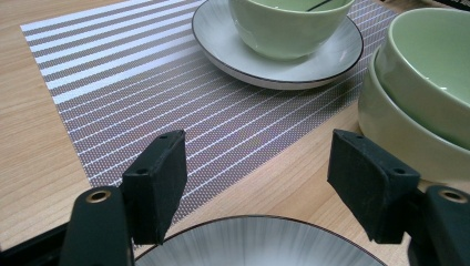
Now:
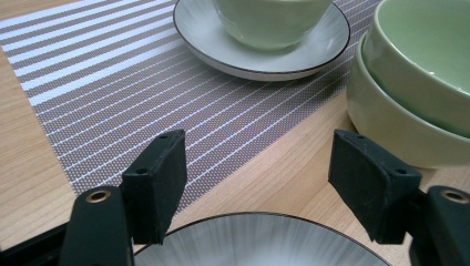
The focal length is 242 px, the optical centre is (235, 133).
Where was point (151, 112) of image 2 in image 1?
[166, 115]
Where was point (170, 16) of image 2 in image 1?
[189, 22]
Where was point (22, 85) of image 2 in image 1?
[47, 84]
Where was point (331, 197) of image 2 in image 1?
[340, 206]
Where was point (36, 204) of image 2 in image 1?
[56, 197]
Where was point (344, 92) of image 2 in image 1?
[355, 103]
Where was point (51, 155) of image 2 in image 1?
[71, 152]
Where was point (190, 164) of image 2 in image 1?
[202, 167]
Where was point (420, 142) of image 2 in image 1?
[430, 155]
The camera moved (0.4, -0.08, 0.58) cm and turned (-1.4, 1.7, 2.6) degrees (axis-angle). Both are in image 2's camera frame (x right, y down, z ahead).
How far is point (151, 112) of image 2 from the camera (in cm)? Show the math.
Same point in image 1: (166, 115)
Lens distortion: small
With the camera's turn undone = (166, 115) rotated by (1.4, -1.7, -2.6) degrees = (157, 112)
Parallax in x = 157 - 151 = 6 px, too small to triangulate
Depth ≈ 20.4 cm
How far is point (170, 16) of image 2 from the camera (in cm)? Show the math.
Same point in image 1: (189, 22)
Lens distortion: small
With the camera's turn undone = (189, 22) rotated by (1.4, -1.7, -2.6) degrees = (176, 16)
Parallax in x = 176 - 170 = 6 px, too small to triangulate
Depth ≈ 29.3 cm
